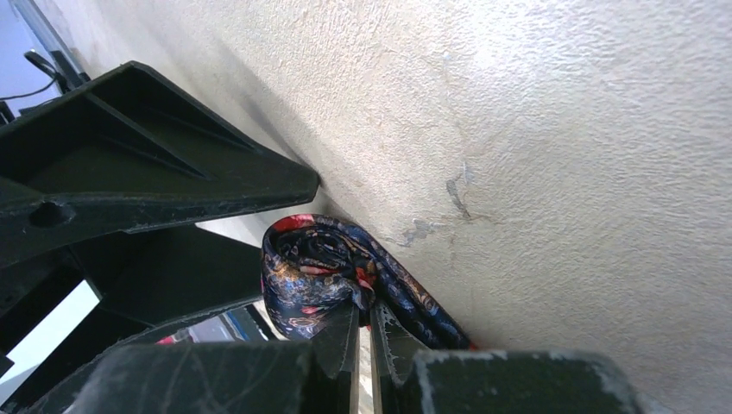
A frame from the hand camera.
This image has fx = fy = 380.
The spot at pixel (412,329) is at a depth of 5.1 inches.
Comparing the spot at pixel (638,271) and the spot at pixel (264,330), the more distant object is the spot at pixel (264,330).
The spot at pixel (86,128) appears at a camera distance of 4.9 inches.
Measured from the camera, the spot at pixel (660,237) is 2.7 inches away.
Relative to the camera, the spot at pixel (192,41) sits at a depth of 7.0 inches.
